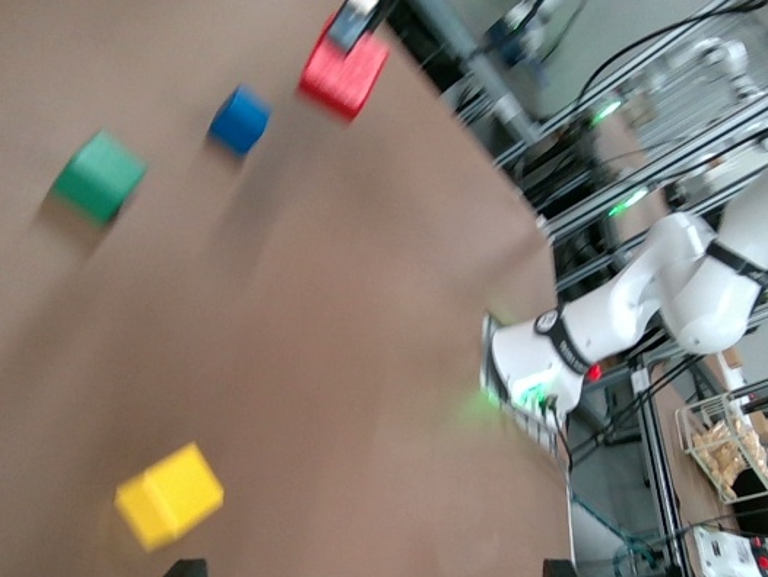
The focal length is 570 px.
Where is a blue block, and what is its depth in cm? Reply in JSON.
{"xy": [238, 124], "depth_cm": 69.2}
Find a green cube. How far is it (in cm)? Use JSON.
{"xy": [102, 174], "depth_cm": 50.5}
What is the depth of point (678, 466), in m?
1.873
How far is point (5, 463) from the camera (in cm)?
39.0
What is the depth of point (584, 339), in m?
0.949
